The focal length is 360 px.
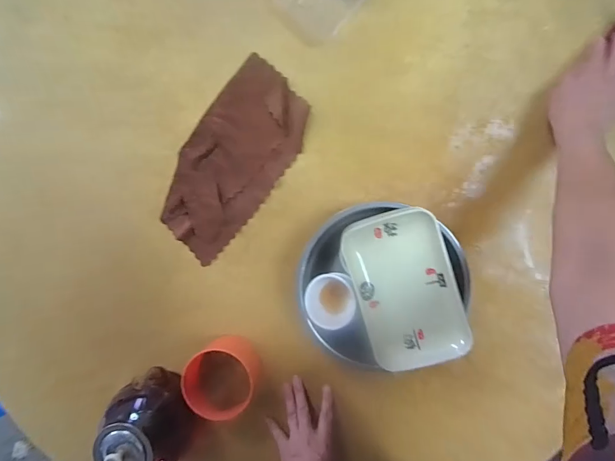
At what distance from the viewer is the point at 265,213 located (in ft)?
1.854

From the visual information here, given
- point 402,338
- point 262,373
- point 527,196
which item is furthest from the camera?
point 262,373

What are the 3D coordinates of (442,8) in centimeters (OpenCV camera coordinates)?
(19.8, -32.6, 52.9)

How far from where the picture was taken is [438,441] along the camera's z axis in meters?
0.551

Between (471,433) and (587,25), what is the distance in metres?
0.607

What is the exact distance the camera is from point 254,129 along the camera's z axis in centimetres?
54.5

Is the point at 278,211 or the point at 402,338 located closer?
the point at 402,338

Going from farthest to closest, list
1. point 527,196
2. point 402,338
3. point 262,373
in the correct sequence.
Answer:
point 262,373
point 527,196
point 402,338

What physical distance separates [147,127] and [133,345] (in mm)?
394

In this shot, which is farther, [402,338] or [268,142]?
[268,142]

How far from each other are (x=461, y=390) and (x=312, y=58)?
0.556m

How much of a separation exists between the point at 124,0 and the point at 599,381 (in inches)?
29.59

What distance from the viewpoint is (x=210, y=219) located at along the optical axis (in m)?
0.561

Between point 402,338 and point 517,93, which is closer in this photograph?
point 402,338

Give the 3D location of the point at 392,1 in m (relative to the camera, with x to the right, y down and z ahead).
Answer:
(0.124, -0.335, 0.528)

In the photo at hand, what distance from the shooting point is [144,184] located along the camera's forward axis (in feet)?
1.962

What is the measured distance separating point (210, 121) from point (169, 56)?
0.134m

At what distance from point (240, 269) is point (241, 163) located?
166 mm

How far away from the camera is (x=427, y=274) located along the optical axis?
45.8 centimetres

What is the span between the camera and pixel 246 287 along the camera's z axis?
56.7 centimetres

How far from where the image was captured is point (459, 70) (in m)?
0.537

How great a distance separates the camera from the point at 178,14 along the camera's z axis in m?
0.570

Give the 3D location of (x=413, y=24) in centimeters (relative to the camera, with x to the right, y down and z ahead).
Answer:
(15.6, -30.5, 53.2)
